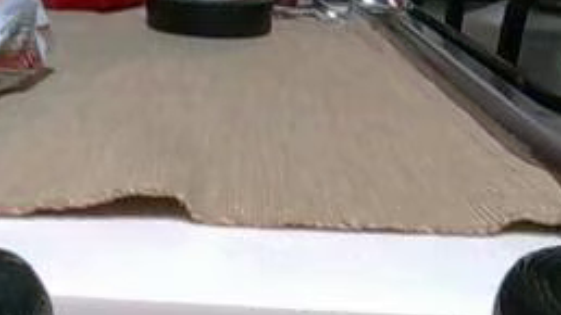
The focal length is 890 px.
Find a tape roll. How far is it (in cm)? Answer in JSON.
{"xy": [181, 11], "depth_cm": 47.1}
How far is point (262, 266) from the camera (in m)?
0.192
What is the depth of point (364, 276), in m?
0.190
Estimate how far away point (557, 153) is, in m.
0.261
